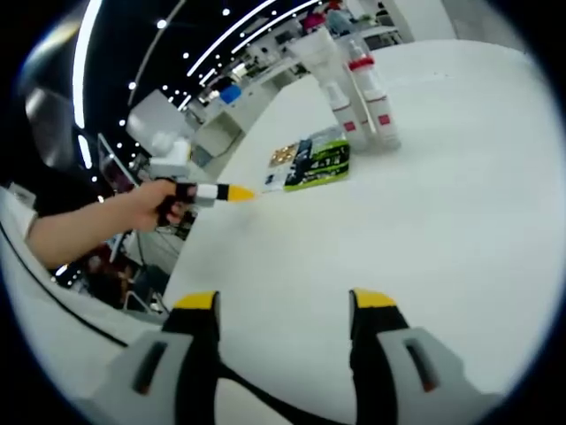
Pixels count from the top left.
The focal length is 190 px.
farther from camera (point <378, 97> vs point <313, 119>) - point <313, 119>
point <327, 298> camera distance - 16.7 cm
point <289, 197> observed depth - 29.6 cm
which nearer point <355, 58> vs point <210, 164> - point <355, 58>
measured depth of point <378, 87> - 16.4 cm
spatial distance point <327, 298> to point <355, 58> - 28.1 cm
